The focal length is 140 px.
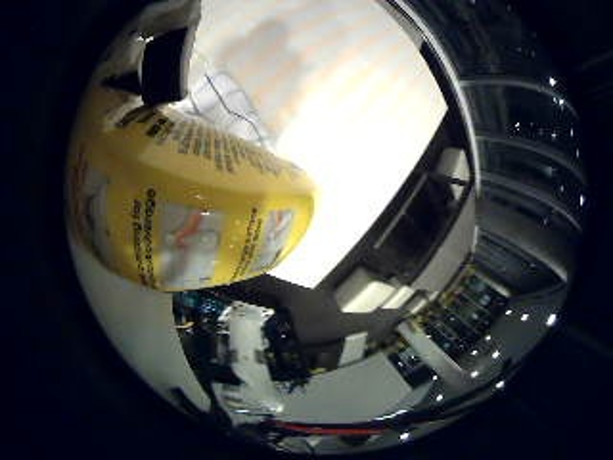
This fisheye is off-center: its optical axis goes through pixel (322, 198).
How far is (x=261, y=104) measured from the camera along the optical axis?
0.853 feet

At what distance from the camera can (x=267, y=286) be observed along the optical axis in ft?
3.549

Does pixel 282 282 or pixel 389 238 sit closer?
pixel 282 282

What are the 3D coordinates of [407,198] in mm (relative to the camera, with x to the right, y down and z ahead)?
(880, 108, 1469)

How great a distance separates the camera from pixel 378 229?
1422 mm

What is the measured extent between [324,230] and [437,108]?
667 mm

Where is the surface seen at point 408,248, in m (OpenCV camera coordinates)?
(1.144, 0.837, 1.764)

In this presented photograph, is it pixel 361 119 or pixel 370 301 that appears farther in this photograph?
pixel 370 301

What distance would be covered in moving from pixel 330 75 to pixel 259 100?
0.180m

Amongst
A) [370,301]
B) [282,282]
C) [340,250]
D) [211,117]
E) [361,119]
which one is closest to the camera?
[211,117]

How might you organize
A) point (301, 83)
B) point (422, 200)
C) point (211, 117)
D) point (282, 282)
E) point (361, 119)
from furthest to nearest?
point (422, 200), point (282, 282), point (361, 119), point (301, 83), point (211, 117)

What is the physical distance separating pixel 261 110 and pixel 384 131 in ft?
1.078

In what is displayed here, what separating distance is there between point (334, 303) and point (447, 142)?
2.597m

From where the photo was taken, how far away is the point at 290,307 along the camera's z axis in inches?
49.62

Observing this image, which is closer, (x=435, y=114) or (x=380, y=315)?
(x=435, y=114)

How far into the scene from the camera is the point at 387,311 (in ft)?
7.442

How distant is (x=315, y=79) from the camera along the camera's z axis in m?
0.286

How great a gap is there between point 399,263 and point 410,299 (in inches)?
57.42

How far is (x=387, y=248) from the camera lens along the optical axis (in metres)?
1.561

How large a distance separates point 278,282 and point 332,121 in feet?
4.462

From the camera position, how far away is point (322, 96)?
304 millimetres

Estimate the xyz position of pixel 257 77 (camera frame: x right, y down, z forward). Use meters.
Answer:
(-0.150, -0.237, 0.240)

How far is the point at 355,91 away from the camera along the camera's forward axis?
32.8 centimetres
